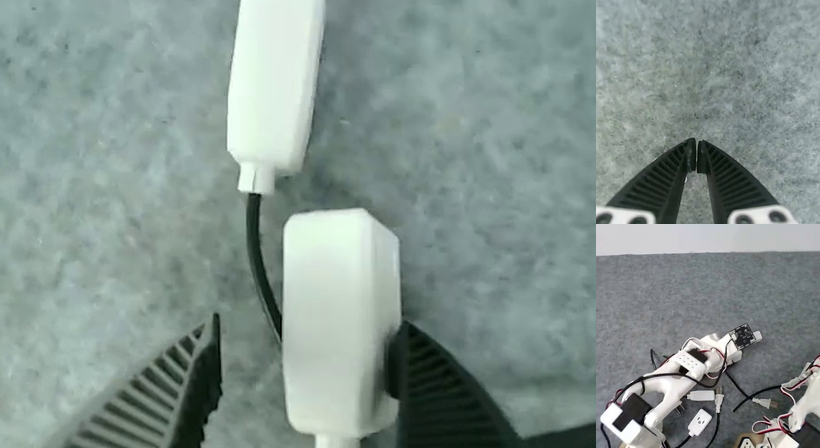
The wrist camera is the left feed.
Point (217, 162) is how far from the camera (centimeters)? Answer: 16.4
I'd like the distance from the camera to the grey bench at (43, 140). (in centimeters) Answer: 17.2
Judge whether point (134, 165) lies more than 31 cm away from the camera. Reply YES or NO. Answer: NO.
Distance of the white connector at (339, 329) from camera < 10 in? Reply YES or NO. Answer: YES.
